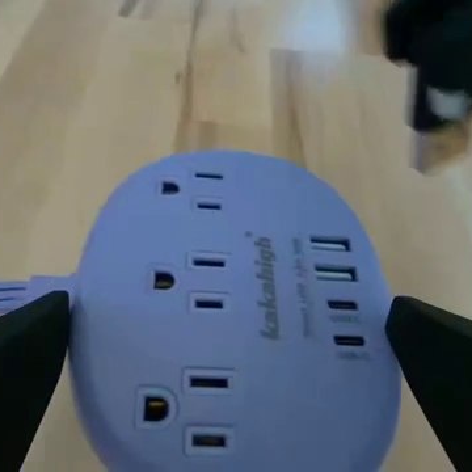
[request] Estimate the left/right move needed to align the gripper with the purple power strip near [223, 308].
[reply] left 0.003 metres
[request] Can you tell how far the purple power strip near [223, 308] is from the camera?
[reply] approximately 0.111 metres
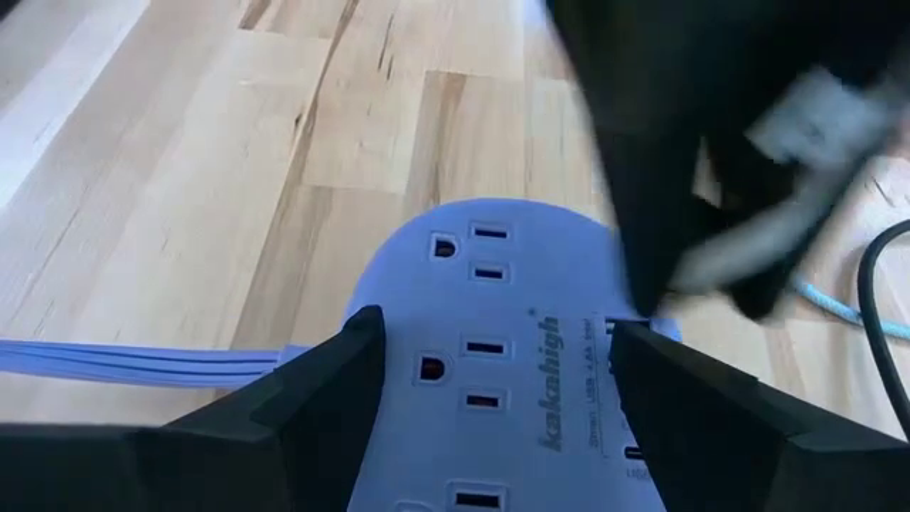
[request] Estimate the left/right move needed to align the gripper with the lilac power strip near [489, 354].
[reply] left 0.003 metres
[request] Can you tell how far the lilac power strip near [489, 354] is from the camera?
[reply] approximately 0.106 metres
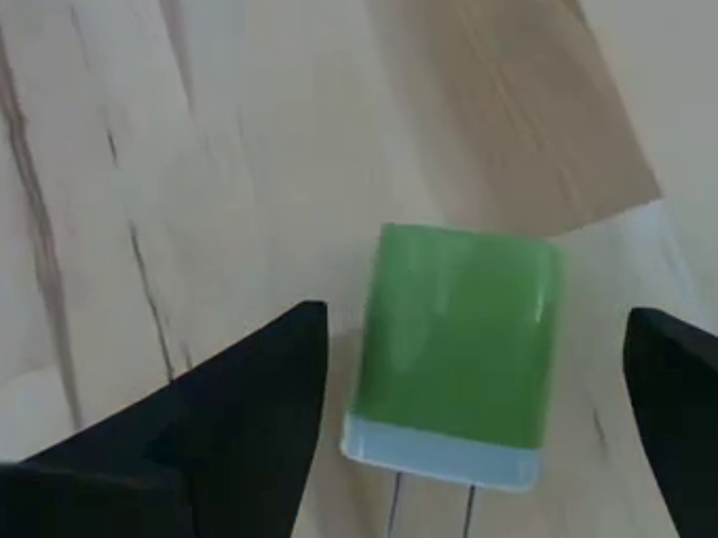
[request] Estimate the left/right move needed to align the gripper with the green charger near [455, 355].
[reply] left 0.004 metres
[request] Can you tell how far the green charger near [455, 355] is from the camera?
[reply] approximately 0.104 metres
